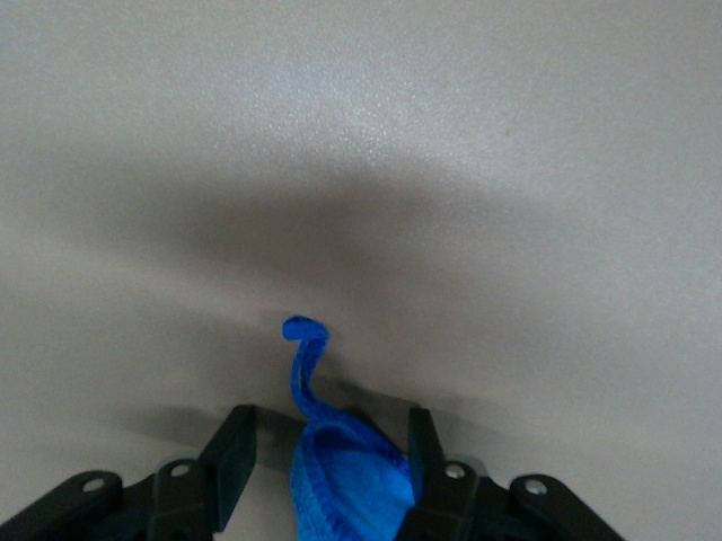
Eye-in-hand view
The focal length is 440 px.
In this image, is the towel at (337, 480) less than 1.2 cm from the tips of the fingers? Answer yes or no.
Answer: No
